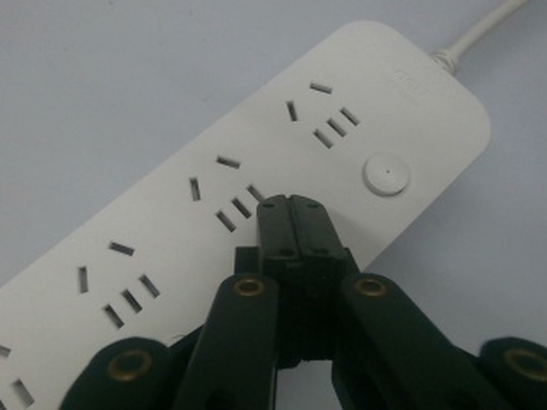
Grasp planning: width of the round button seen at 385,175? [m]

0.015 m

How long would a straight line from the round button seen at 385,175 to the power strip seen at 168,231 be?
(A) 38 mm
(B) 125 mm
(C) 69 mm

C

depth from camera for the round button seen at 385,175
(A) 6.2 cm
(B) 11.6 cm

B

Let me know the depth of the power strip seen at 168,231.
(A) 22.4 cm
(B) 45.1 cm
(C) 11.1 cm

C

